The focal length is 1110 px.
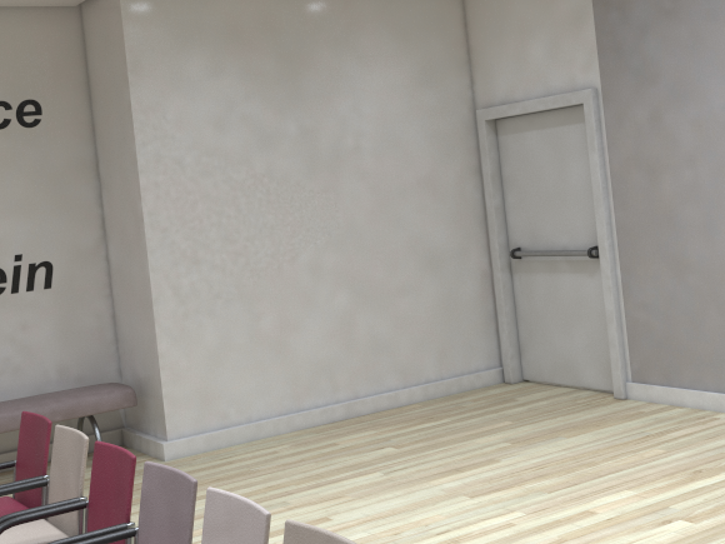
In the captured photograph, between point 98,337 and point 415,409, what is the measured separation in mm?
2614

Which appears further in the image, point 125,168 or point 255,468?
point 125,168

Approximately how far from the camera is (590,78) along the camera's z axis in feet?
28.0

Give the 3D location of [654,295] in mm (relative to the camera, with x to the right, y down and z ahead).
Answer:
(2161, 171, 8316)

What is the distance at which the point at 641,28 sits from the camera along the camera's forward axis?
8.05 metres

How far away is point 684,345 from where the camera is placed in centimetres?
814

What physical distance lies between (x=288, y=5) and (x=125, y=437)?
366cm

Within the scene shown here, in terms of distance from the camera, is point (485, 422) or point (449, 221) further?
point (449, 221)

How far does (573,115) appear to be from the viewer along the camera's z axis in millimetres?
8834

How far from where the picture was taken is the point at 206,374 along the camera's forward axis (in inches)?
330

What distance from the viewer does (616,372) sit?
28.4 ft

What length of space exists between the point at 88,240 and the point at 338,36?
261 cm

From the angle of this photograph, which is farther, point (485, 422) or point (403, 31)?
point (403, 31)

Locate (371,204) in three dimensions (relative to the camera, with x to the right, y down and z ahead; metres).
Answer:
(0.08, -0.56, 9.17)

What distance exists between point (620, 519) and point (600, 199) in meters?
3.33

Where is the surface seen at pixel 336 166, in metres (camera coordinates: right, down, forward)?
(-0.21, -0.86, 8.99)

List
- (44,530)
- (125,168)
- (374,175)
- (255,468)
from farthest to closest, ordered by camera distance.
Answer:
(374,175), (125,168), (255,468), (44,530)

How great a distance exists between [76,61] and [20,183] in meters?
1.07

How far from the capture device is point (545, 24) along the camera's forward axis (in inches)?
349

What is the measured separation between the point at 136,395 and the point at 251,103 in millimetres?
2444

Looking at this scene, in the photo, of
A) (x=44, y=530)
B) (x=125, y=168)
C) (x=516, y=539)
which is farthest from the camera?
(x=125, y=168)

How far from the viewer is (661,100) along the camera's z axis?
7.99 metres

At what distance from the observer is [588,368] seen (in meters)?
9.09
